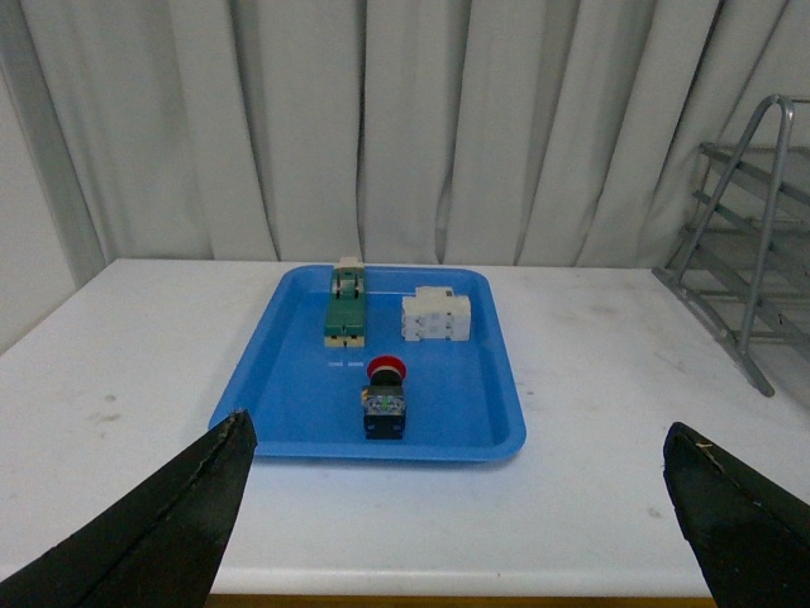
Left/right offset of the blue tray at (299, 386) with respect to the end effector? No need to be exact. Left: 0.12 m
Forward gap along the gripper's pointing direction between gripper tips and the blue tray? No need to be exact. Approximately 0.33 m
